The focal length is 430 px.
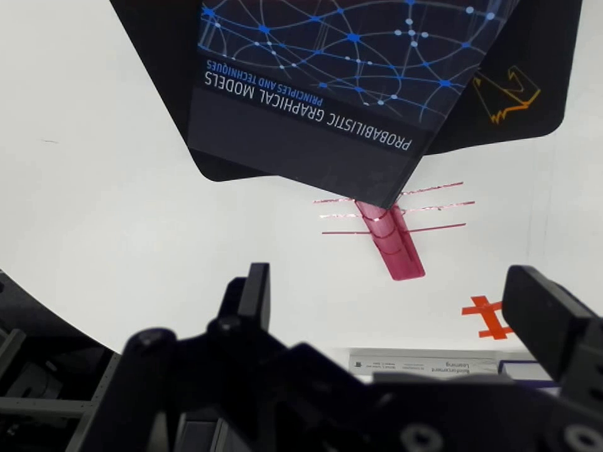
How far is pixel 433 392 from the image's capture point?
0.08m

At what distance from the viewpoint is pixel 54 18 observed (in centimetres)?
39.3

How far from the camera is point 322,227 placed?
537 millimetres

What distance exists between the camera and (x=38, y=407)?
2132 millimetres

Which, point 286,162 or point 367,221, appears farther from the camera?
point 367,221

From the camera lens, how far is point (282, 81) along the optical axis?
0.35 metres

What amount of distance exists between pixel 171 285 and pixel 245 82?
16.41 inches

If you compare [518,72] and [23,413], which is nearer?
[518,72]

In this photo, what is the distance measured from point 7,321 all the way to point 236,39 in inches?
108.43

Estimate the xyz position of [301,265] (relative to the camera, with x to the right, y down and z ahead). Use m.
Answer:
(0.000, 0.054, 0.595)

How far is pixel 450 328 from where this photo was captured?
0.65 m

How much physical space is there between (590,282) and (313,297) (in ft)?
1.19

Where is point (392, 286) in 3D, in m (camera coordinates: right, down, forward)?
(0.128, 0.085, 0.601)

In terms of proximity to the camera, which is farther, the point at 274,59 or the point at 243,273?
the point at 243,273

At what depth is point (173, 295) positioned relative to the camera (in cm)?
69.5

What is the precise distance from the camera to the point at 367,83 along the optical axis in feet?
1.11

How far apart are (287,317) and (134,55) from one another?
0.44 metres
